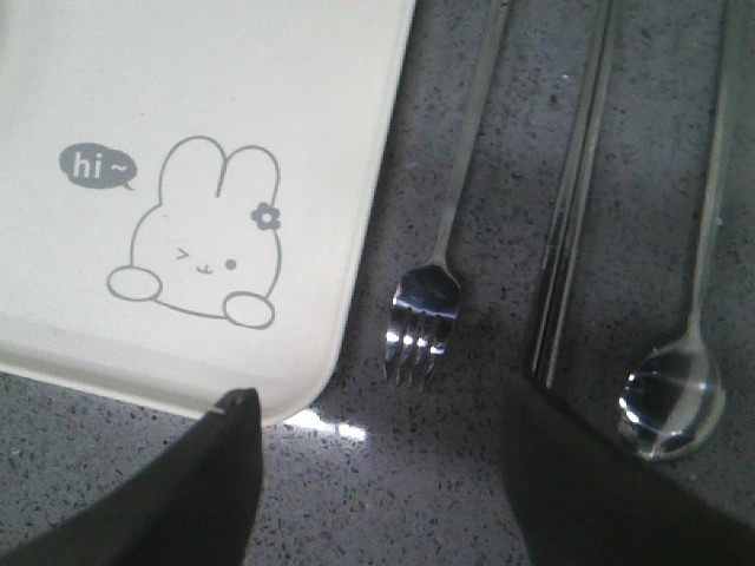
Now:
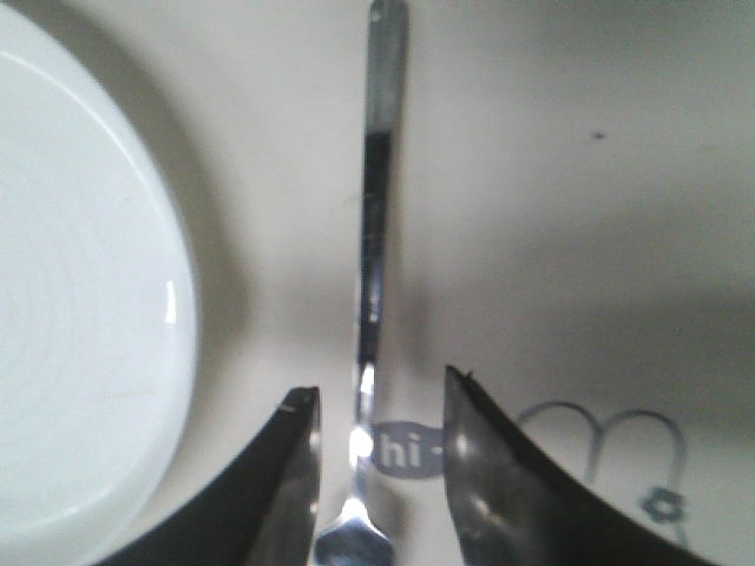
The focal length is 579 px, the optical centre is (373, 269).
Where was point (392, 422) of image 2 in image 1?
[80, 141]
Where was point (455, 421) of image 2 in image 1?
on the gripper
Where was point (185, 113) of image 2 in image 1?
out of view
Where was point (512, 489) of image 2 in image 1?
on the gripper
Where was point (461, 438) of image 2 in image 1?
on the gripper
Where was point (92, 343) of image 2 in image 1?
out of view
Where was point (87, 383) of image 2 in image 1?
out of view
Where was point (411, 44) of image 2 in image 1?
out of view
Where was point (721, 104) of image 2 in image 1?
out of view
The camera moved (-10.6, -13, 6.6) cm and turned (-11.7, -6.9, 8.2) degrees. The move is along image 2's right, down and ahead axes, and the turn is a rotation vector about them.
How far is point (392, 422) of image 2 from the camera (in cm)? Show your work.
Same point in image 1: (80, 141)
Lens distortion: small
Without the rotation = (80, 141) rotated by (11.7, 6.9, -8.2) degrees = (125, 60)
Parallax in y = 60 − 422 = -362 px
Pixels from centre = 60 − 269 = -209 px
Depth = (focal length × move down − pixels from centre × move ahead) ÷ parallax = (579 × (-13) − (-209) × 6.6) ÷ (-362) = (-7527 − (-1379.4)) ÷ (-362) = -6147.6 ÷ (-362) = 17.0 cm
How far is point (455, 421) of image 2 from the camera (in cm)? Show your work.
Same point in image 1: it moves with the camera, so can't triangulate
Estimated depth ≈ 9.9 cm
